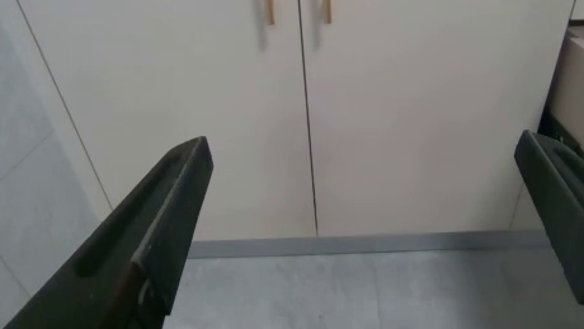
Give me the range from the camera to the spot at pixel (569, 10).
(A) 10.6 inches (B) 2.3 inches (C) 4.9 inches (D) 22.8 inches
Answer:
(D) 22.8 inches
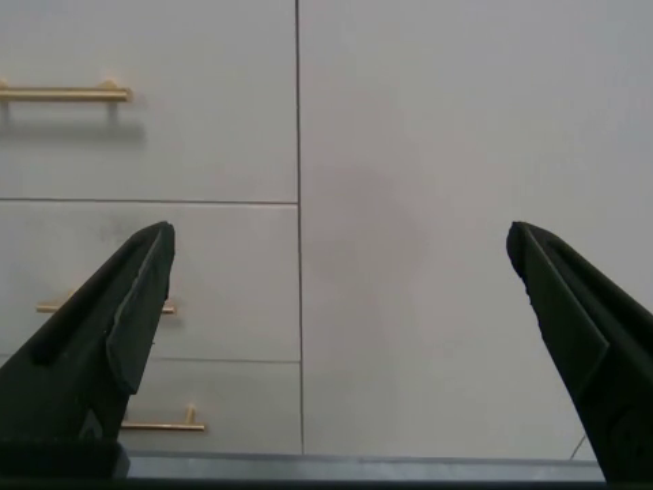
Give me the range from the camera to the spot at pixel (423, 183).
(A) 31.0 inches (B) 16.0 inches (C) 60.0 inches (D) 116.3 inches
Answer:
(B) 16.0 inches
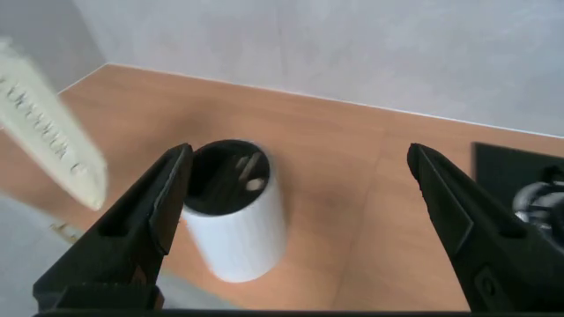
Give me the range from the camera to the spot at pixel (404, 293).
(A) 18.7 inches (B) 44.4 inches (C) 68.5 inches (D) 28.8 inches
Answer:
(A) 18.7 inches
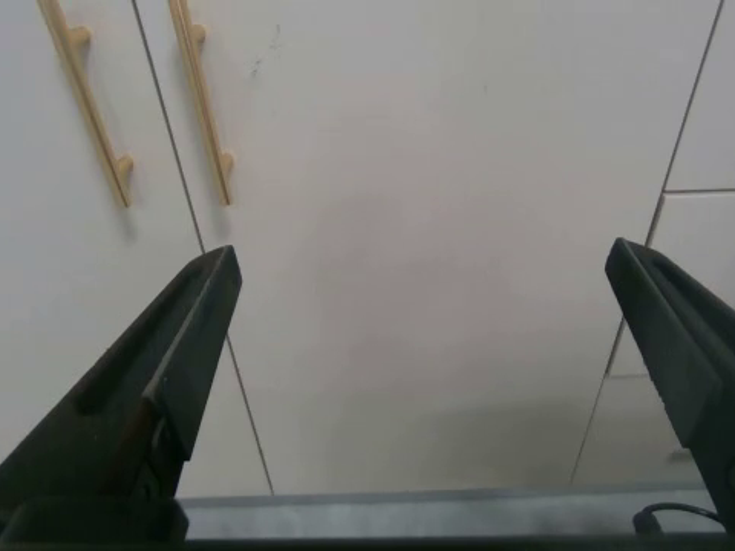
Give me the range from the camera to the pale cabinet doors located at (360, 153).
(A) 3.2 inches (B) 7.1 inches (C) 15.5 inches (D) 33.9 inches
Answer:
(C) 15.5 inches
